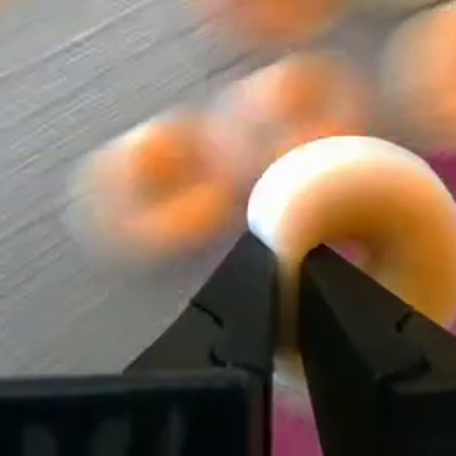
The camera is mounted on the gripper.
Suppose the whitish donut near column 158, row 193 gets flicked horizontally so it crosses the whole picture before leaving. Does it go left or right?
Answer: right
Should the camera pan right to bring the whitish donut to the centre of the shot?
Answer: no
